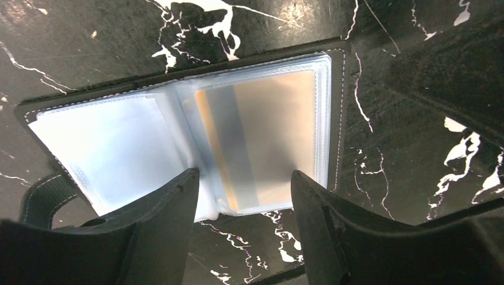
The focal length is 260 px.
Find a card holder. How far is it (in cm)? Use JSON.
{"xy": [236, 122], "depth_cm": 13.6}
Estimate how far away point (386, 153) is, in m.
0.170
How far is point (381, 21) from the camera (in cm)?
11.7
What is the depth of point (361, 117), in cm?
14.8
